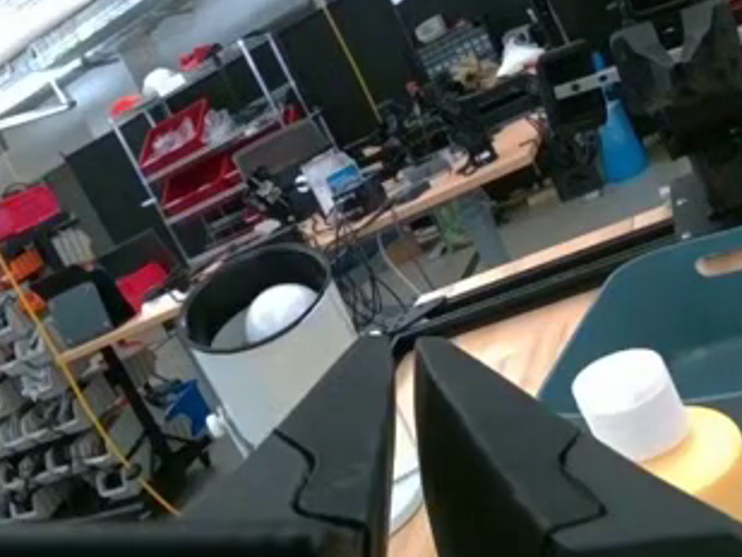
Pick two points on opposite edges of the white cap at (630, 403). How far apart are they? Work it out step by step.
True span ≈ 3.2 cm
Opposite edges: (606, 355), (655, 454)
Span in pixels = √((655 − 606)² + (454 − 355)²) = 110 px
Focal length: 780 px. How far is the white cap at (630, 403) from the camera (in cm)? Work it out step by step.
Distance = focal length × true span / span in pixels = 780 × 3.2 / 110 = 22.7 cm
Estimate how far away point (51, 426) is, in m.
3.027
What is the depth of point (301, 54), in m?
5.091
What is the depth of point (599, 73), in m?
0.572
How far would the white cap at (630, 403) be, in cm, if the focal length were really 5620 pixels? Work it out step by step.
Distance = focal length × true span / span in pixels = 5620 × 3.2 / 110 = 163.5 cm
